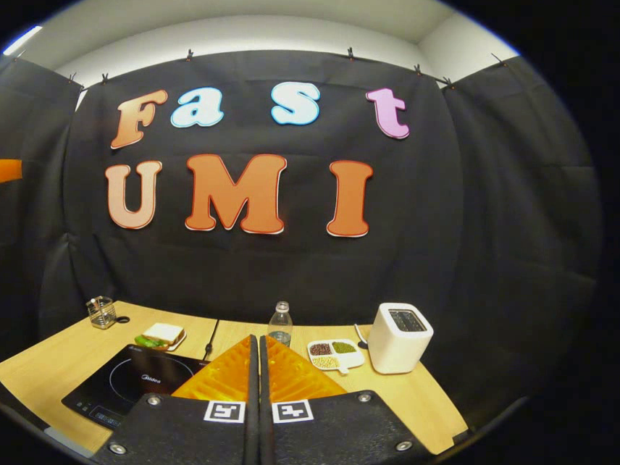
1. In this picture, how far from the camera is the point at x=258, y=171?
Estimated at 766 millimeters.
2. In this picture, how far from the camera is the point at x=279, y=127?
Estimated at 757 millimeters.
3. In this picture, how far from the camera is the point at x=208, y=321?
Estimated at 697 millimeters.
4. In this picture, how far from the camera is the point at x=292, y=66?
Estimated at 734 millimeters.
